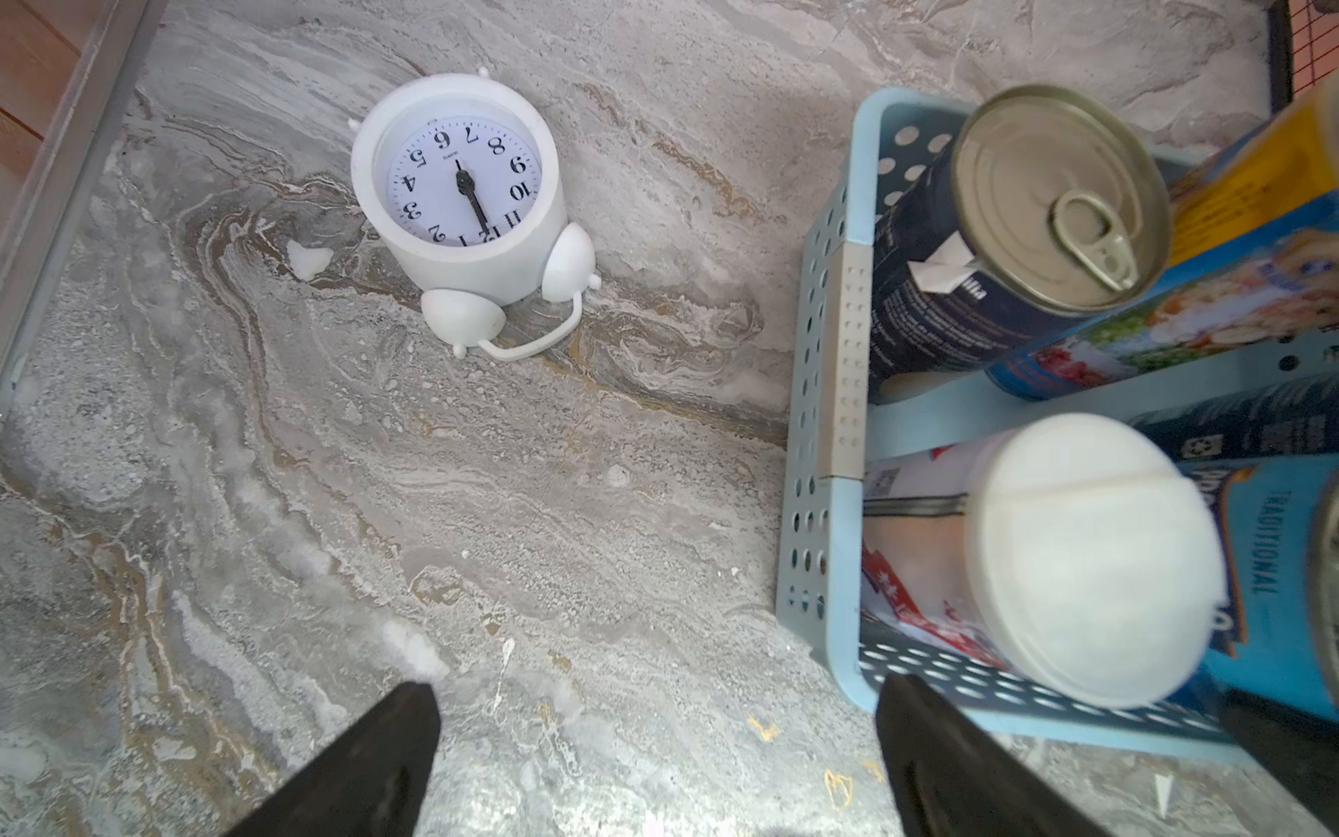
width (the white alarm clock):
0.077 m
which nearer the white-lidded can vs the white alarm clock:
The white-lidded can
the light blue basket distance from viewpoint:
0.153 m
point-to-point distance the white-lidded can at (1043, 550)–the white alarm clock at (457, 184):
0.244 m
